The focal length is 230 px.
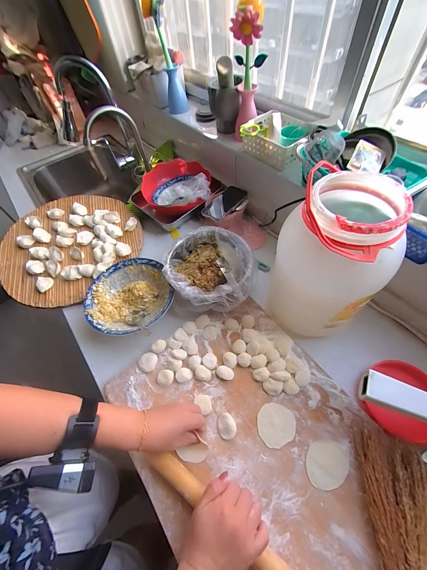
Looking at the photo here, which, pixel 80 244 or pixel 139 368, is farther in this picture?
pixel 80 244

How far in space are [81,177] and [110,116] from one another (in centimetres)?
31.4

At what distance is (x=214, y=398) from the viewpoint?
436mm

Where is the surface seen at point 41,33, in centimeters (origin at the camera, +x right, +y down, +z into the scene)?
(-69.4, -101.2, 98.4)

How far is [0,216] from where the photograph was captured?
160.4 centimetres

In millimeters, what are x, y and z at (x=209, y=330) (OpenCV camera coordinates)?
(-8, 99, 504)

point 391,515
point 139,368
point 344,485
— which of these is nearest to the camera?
point 391,515

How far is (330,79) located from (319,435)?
3.123ft

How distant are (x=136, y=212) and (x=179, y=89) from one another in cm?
44.9

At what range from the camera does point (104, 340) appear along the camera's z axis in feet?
1.831

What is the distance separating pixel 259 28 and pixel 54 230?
0.717 metres

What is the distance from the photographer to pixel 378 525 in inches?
12.01

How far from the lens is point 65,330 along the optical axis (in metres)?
1.836

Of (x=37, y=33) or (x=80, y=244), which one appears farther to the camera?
(x=37, y=33)

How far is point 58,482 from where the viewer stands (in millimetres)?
268

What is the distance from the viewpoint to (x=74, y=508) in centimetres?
34.0

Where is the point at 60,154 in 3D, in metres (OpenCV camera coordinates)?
(-0.709, -0.602, 1.110)

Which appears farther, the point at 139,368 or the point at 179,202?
the point at 179,202

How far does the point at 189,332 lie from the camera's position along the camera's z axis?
0.511 meters

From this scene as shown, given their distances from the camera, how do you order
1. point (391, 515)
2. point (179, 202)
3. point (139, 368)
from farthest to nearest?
point (179, 202) → point (139, 368) → point (391, 515)

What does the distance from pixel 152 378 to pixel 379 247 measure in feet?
1.465

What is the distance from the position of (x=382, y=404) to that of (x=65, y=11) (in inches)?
57.12

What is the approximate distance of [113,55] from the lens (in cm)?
83.5
